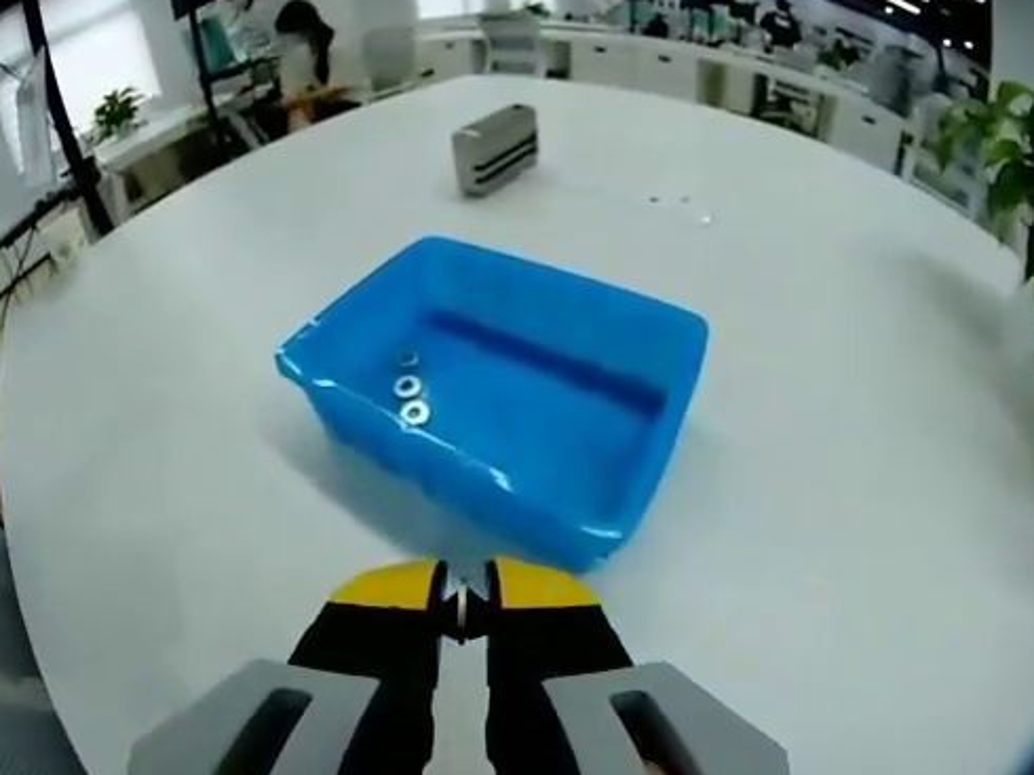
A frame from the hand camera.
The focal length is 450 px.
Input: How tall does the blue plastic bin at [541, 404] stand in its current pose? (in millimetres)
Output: 54 millimetres
